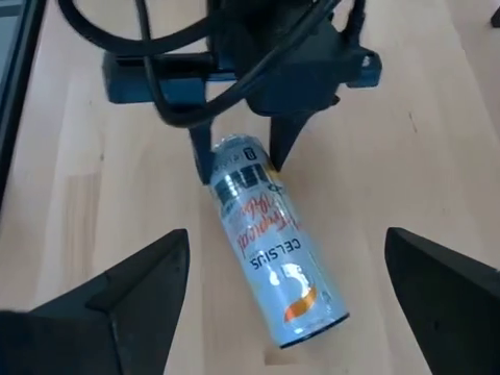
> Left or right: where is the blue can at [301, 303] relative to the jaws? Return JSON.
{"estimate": "right"}
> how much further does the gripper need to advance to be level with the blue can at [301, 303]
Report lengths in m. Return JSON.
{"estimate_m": 0.068}
